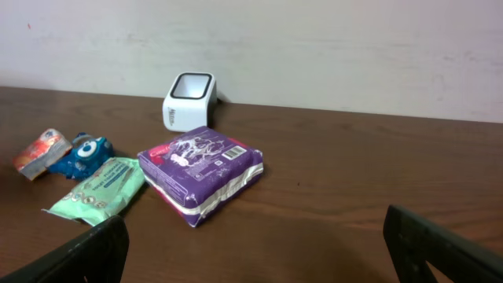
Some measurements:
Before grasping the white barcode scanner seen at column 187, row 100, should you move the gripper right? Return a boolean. false
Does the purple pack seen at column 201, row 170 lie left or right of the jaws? Left, judging by the image.
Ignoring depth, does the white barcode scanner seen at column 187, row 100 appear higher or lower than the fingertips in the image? In the image, the white barcode scanner seen at column 187, row 100 appears higher than the fingertips.
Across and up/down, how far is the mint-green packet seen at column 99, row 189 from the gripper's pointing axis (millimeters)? The in-plane displacement from the gripper axis to the mint-green packet seen at column 99, row 189 amounts to 190 millimeters left and 117 millimeters down.
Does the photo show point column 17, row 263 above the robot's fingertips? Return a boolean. False.
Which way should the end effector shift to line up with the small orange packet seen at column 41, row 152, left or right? Easy: left.
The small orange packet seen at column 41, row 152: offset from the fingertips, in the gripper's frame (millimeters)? The fingertips will meet the small orange packet seen at column 41, row 152 after a gripper-frame move of 309 millimeters left, 99 millimeters down and 258 millimeters forward.
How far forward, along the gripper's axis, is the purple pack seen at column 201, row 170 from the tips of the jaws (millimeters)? 190 millimeters ahead.
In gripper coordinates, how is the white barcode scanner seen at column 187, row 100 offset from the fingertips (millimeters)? In the gripper's own frame, the offset from the fingertips to the white barcode scanner seen at column 187, row 100 is 118 millimeters left, 58 millimeters down and 390 millimeters forward.
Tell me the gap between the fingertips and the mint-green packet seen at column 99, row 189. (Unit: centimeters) Around 29 centimeters to the mint-green packet seen at column 99, row 189.
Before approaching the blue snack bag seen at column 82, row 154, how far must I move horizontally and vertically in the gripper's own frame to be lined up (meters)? The sideways and vertical offset from the gripper's axis to the blue snack bag seen at column 82, row 154 is 0.23 meters left and 0.09 meters down.
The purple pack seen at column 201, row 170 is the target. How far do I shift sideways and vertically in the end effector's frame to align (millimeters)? In the gripper's frame, pointing the fingers straight at the purple pack seen at column 201, row 170 calls for a shift of 58 millimeters left and 89 millimeters down.
